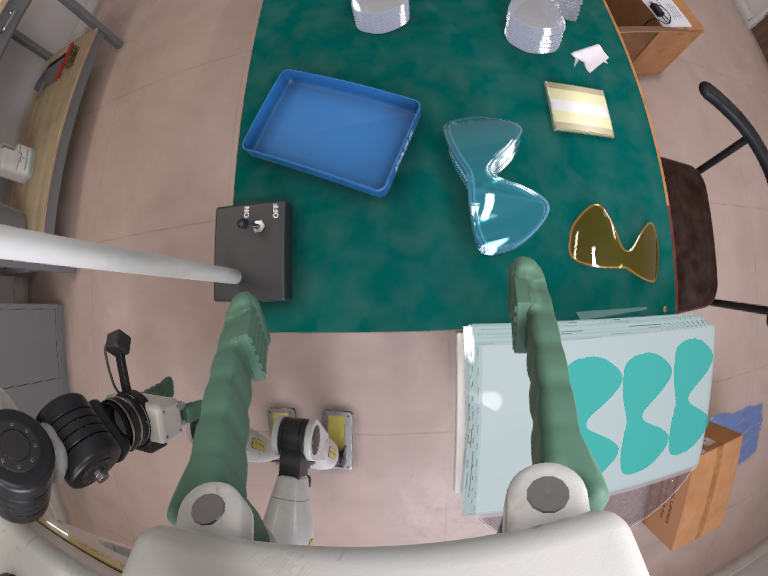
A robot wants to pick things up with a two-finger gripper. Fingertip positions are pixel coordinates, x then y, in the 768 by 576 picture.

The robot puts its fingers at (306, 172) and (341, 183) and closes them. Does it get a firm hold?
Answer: No

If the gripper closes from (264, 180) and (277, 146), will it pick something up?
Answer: No

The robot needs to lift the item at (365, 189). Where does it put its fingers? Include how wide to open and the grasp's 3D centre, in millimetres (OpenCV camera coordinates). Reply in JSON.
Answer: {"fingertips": [[338, 168], [342, 198]], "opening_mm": 39, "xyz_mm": [-53, -127, 415]}

